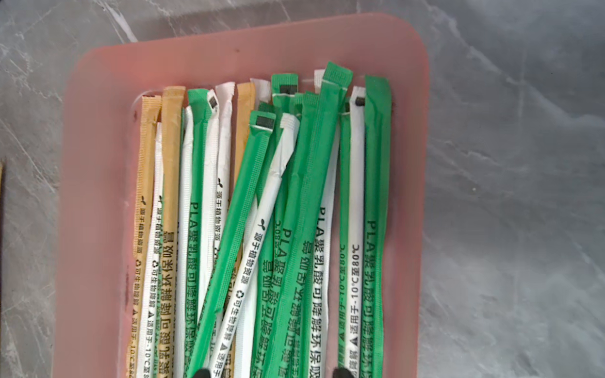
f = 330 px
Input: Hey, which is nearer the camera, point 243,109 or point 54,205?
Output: point 243,109
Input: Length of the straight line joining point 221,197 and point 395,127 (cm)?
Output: 10.0 centimeters
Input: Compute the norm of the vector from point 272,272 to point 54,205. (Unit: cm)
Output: 17.5 centimeters
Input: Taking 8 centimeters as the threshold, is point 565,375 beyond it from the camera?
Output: yep
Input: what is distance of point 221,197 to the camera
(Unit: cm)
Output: 18.5 centimeters
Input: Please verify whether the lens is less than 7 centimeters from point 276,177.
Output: nope
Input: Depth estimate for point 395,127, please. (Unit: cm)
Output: 17.3 centimeters
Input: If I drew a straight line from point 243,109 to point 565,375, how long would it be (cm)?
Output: 19.3 centimeters
